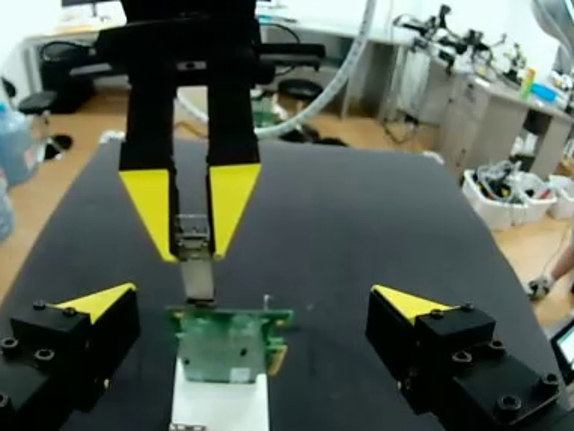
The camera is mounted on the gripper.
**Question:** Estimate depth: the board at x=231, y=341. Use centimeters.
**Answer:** 17.9

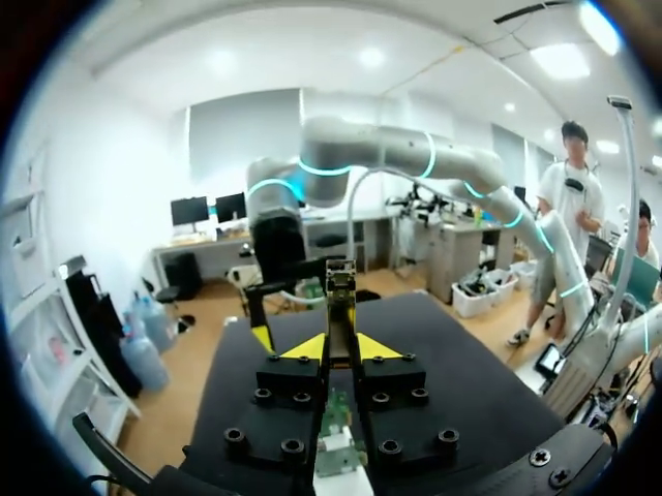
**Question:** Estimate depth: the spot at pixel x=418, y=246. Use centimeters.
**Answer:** 259.9

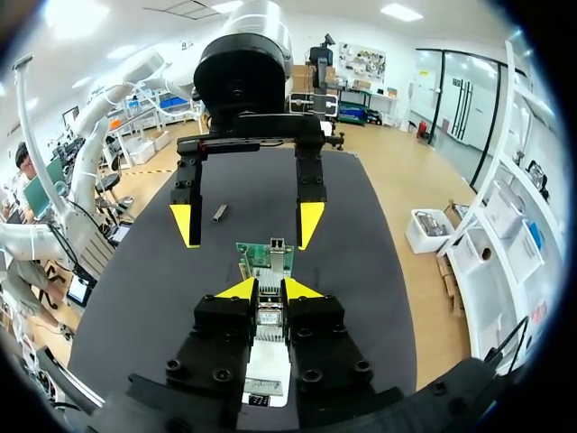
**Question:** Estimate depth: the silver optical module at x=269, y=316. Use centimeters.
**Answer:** 10.1

